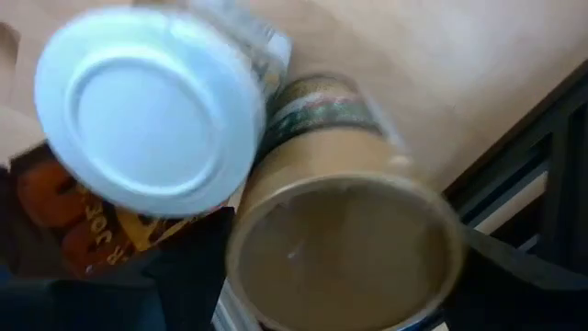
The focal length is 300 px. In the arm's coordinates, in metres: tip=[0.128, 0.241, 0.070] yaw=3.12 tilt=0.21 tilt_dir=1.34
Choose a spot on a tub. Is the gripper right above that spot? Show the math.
Tub: at (344, 244)
Where the gripper would land: (324, 217)
Gap right in the picture: about 0.004 m
Gap up in the picture: about 0.017 m (as if seen from straight overhead; perspective puts the point's pixel below the landing spot)
Picture right, in the arm's axes = (cos(yaw), sin(yaw)) = (cos(3.12), sin(3.12)) = (-1.000, 0.022)
Picture up, in the arm's axes = (-sin(yaw), cos(yaw)) = (-0.022, -1.000)
Move = gap right * picture right + gap up * picture up = 0.004 * (-1.000, 0.022) + 0.017 * (-0.022, -1.000) = (-0.004, -0.017) m
New position = tip + move = (0.128, 0.241) + (-0.004, -0.017) = (0.124, 0.224) m
Length of the move = sqrt((-0.004)^2 + (-0.017)^2) = 0.017 m
Lined up (within 0.02 m)? 0.017 < 0.02, so yes
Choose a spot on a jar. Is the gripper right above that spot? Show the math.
Jar: at (152, 110)
Where the gripper would land: (324, 217)
Gap right in the picture: about -0.038 m
Gap up in the picture: about 0.052 m
Picture right, in the arm's axes = (cos(yaw), sin(yaw)) = (cos(3.12), sin(3.12)) = (-1.000, 0.022)
Picture up, in the arm's axes = (-sin(yaw), cos(yaw)) = (-0.022, -1.000)
Move = gap right * picture right + gap up * picture up = -0.038 * (-1.000, 0.022) + 0.052 * (-0.022, -1.000) = (0.037, -0.053) m
New position = tip + move = (0.128, 0.241) + (0.037, -0.053) = (0.165, 0.188) m
Length of the move = sqrt(0.037^2 + (-0.053)^2) = 0.065 m
Lined up (within 0.02 m)? 0.065 >= 0.02, so no
